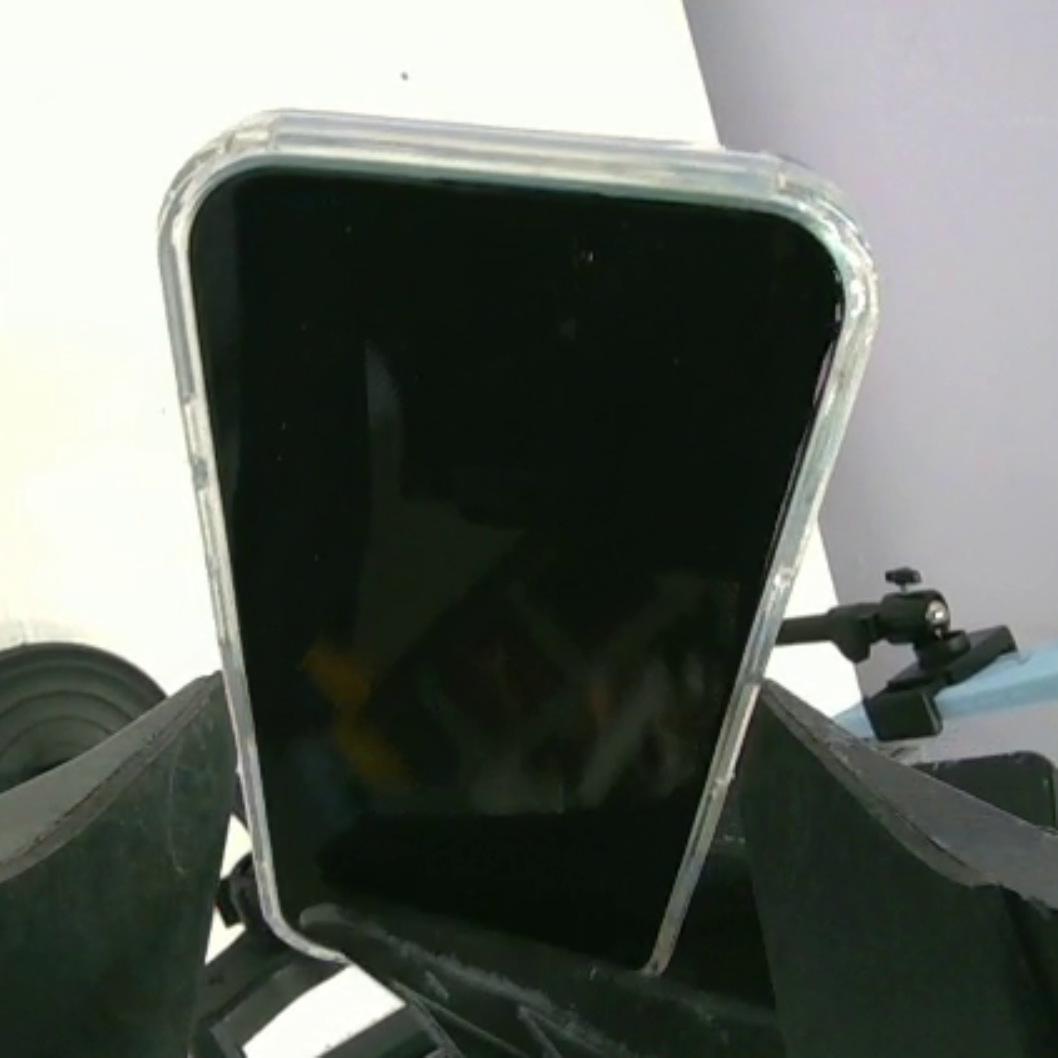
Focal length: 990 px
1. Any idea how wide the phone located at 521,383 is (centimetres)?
7.2
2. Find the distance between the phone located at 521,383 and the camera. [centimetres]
10.4
